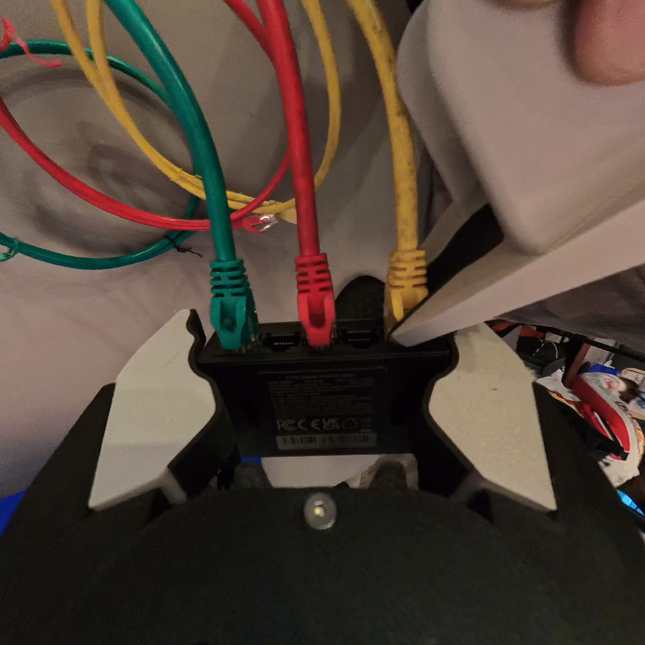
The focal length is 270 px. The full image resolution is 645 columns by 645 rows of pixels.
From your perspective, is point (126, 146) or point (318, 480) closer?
point (126, 146)

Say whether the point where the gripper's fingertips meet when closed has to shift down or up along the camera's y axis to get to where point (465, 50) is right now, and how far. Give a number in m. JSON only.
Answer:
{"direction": "up", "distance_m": 0.032}

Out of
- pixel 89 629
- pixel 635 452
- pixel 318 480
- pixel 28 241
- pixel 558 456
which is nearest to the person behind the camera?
pixel 89 629

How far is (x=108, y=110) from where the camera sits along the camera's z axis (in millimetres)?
186

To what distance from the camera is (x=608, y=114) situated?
0.143 ft

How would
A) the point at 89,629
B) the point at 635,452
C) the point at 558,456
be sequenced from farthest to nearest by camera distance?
1. the point at 635,452
2. the point at 558,456
3. the point at 89,629

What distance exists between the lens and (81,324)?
8.88 inches

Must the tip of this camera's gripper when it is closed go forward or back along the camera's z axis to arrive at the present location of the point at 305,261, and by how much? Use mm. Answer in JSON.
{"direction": "back", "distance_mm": 58}

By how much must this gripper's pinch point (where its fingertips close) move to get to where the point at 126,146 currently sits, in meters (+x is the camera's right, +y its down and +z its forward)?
(-0.143, -0.118, 0.055)

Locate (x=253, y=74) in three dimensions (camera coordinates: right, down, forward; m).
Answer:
(-0.055, -0.201, 0.219)

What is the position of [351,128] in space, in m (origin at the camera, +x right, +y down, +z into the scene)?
(0.030, -0.198, 0.275)

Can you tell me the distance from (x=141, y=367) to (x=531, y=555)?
0.105 meters

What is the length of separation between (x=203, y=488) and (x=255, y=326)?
5.0 centimetres

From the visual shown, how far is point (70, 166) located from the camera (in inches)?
7.37

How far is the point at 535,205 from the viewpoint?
2.02 inches

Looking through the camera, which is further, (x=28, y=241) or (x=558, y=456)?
(x=28, y=241)

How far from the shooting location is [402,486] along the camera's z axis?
55 mm

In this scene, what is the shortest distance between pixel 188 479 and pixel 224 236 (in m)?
0.068

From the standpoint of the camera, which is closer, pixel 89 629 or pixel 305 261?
pixel 89 629

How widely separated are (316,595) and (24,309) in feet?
0.926

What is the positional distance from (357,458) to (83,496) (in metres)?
0.558

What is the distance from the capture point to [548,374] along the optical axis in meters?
1.444

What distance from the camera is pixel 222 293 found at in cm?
8.9

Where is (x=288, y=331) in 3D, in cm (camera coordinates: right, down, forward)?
(-1.3, 0.3, 10.1)

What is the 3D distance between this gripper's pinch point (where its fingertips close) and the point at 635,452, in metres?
1.586

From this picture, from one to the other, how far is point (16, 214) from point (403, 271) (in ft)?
0.851

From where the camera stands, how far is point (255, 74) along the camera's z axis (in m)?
0.219
